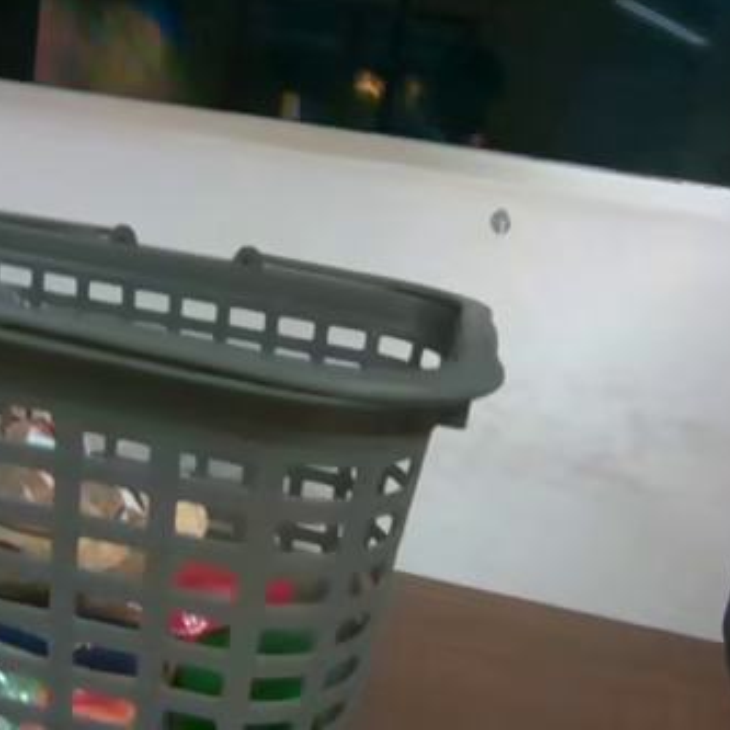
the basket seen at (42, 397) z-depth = 24 centimetres
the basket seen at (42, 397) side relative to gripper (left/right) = Left
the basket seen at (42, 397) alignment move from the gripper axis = 11 centimetres left and 5 centimetres down
